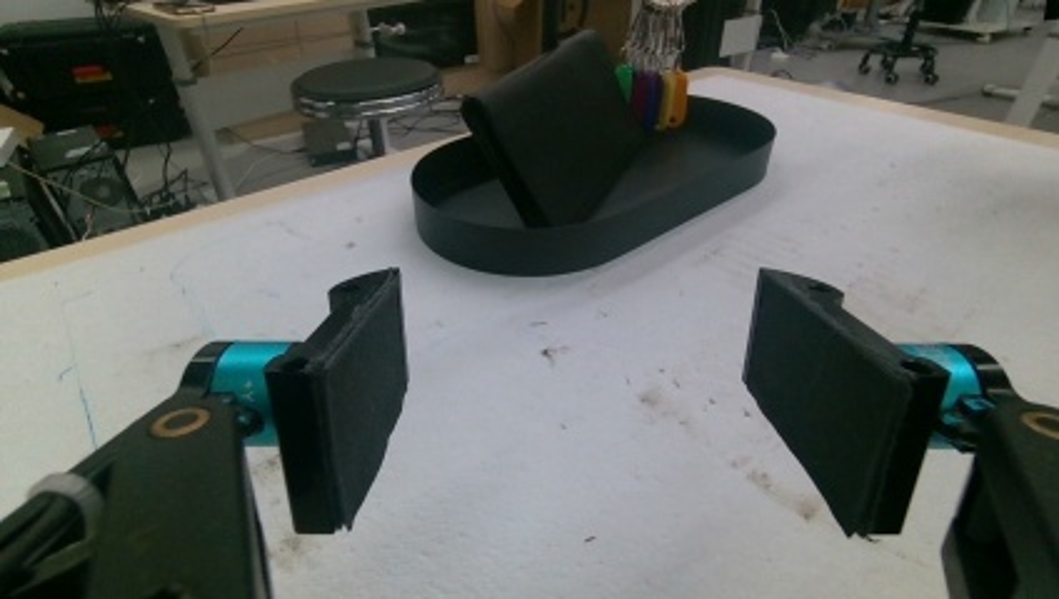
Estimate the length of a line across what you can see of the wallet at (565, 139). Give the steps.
Real size ≈ 10.0 cm
Endpoints: (524, 65), (601, 203)
Size in the image = √((601 − 524)² + (203 − 65)²) = 158 px
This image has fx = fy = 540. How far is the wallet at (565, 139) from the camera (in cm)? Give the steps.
Distance = focal length × real size ÷ size in the image = 540 × 10.0 ÷ 158 = 34.2 cm
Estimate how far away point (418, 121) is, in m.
2.52
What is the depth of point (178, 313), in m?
0.28
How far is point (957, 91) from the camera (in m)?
2.69
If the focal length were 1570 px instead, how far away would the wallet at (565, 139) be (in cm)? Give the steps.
Distance = focal length × real size ÷ size in the image = 1570 × 10.0 ÷ 158 = 99.4 cm
